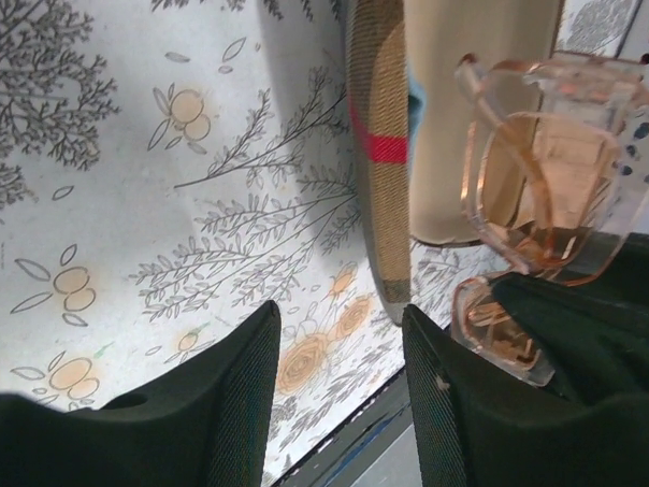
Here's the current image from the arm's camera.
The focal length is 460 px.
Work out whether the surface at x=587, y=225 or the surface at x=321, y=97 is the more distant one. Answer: The surface at x=321, y=97, it's more distant.
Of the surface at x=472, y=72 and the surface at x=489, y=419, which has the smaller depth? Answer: The surface at x=489, y=419 is in front.
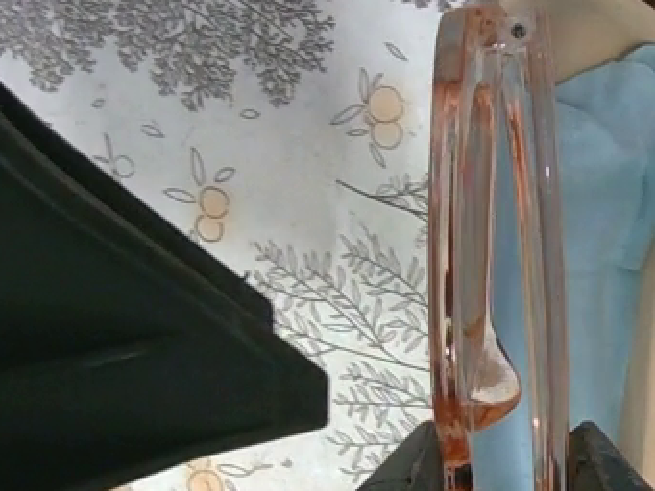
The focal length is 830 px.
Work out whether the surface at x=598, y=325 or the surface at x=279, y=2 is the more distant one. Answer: The surface at x=279, y=2, it's more distant.
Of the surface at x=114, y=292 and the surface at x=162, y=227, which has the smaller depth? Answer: The surface at x=114, y=292 is in front.
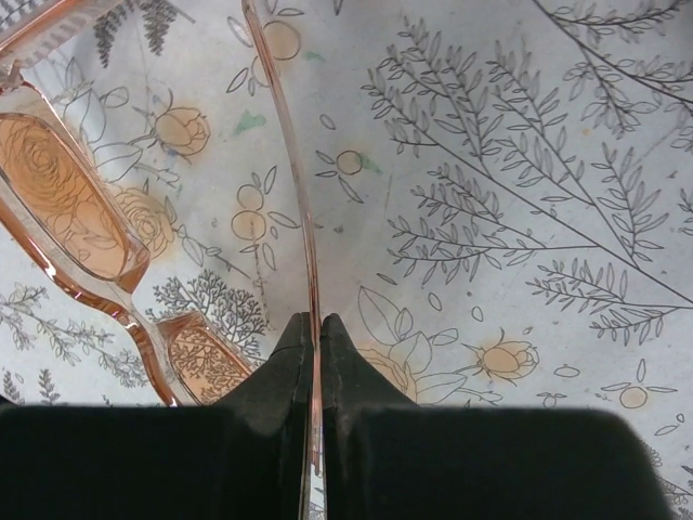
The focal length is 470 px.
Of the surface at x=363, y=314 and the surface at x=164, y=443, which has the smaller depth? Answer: The surface at x=164, y=443 is in front.
